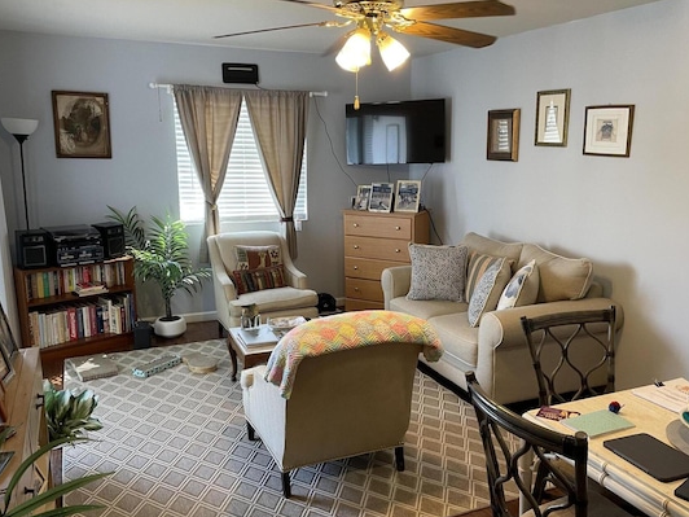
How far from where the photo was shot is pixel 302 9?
153 inches

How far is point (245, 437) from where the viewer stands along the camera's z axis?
3592 mm

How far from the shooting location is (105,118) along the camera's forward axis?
5330mm

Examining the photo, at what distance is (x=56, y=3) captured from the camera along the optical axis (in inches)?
153

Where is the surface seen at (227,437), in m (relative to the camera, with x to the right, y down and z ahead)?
(-0.69, 1.06, 3.60)

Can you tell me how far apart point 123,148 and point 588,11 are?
3903mm

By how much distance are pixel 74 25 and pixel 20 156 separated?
1193mm

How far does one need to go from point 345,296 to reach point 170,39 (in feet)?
9.50

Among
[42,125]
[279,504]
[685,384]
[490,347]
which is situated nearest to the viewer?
[685,384]

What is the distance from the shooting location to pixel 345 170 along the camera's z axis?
629 centimetres

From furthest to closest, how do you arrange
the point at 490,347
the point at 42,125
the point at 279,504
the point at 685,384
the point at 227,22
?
the point at 42,125
the point at 227,22
the point at 490,347
the point at 279,504
the point at 685,384

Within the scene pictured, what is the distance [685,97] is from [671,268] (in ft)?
3.33

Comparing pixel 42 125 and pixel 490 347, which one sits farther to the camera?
pixel 42 125

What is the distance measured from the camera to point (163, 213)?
5.63 meters

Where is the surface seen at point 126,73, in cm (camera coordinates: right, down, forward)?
(-189, -160, 533)

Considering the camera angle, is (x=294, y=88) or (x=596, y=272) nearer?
(x=596, y=272)

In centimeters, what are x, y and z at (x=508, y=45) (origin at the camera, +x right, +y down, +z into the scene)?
(134, -173, 492)

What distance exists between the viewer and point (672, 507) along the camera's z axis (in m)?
1.58

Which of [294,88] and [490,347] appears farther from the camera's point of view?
[294,88]

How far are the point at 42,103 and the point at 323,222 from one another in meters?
2.72

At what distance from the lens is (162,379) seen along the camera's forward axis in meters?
4.51

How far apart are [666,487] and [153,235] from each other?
15.9 ft

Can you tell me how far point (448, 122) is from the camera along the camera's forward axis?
5.77 meters
